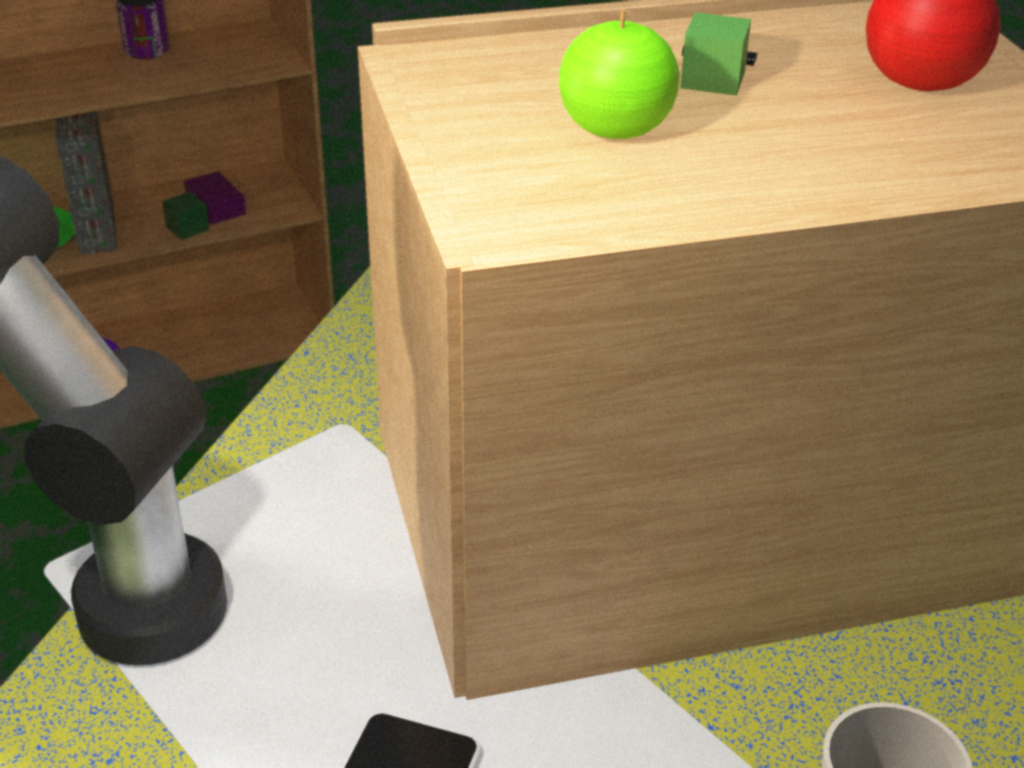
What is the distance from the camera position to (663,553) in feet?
2.83

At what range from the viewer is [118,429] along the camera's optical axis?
81.8 cm

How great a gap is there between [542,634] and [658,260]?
275mm

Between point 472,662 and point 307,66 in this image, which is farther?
point 307,66

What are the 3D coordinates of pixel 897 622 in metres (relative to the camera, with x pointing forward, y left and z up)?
(0.961, -0.264, -0.164)

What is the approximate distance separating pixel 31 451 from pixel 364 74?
1.033ft

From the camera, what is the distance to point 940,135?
0.83 m

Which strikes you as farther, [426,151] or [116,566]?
[116,566]

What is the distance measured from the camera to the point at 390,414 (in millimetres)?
1028

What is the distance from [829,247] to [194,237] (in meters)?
1.86

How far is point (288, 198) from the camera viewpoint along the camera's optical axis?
8.433ft

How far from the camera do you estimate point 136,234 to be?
8.081 ft

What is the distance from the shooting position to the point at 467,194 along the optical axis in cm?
76.5

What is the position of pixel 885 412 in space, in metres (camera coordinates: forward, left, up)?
(0.839, -0.224, -0.017)

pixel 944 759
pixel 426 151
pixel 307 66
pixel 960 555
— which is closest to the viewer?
pixel 944 759

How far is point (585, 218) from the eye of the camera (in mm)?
746

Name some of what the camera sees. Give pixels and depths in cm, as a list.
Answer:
- cube (715, 53): 85.5 cm

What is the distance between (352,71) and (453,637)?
9.873 ft
